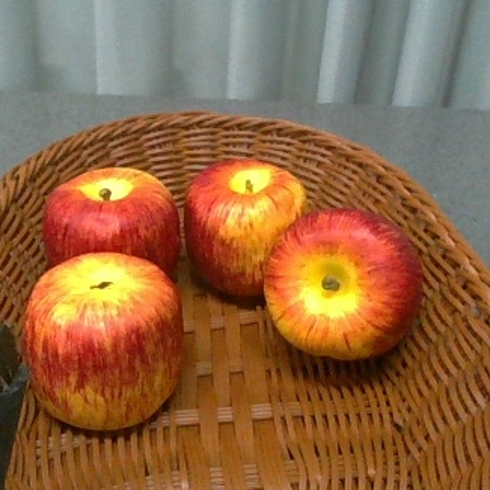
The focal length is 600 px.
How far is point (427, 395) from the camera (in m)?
0.260
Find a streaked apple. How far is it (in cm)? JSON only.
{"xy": [344, 273], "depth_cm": 26.0}
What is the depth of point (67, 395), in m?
0.234
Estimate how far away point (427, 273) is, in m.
0.297
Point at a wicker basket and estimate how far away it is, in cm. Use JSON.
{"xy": [284, 454], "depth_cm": 25.1}
